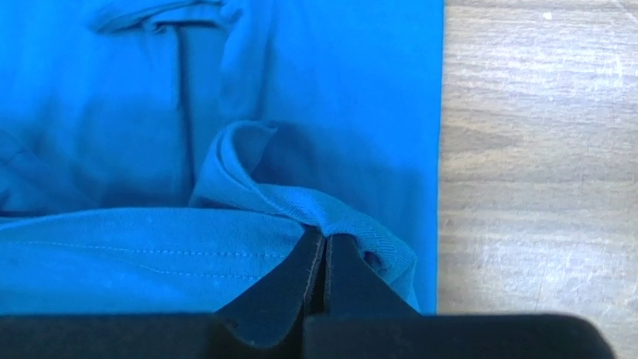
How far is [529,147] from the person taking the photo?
212 mm

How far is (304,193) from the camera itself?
160 millimetres

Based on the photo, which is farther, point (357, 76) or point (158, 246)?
point (357, 76)

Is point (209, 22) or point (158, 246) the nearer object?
point (158, 246)

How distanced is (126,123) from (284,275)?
0.16 meters

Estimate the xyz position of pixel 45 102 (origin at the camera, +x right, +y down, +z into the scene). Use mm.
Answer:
(-126, -36, 238)

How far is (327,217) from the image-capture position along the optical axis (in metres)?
0.15

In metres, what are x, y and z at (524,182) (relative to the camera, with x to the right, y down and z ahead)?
(0.089, 0.002, 0.215)

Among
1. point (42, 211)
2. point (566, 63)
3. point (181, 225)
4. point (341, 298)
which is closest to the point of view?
point (341, 298)

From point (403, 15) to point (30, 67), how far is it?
0.17 metres

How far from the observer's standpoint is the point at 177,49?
8.82 inches

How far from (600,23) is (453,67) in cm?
6.2

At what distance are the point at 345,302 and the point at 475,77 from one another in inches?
6.02

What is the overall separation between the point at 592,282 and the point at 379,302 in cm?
17.5

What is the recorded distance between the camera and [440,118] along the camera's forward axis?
216 mm

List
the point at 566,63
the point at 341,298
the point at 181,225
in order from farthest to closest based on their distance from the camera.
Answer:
the point at 566,63
the point at 181,225
the point at 341,298

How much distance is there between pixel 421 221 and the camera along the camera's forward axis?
0.717ft

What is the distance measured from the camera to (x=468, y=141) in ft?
0.71

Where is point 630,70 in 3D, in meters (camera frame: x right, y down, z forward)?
(0.129, -0.045, 0.199)

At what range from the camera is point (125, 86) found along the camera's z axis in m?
0.23

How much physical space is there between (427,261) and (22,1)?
21.7cm

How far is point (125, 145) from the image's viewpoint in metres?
0.23
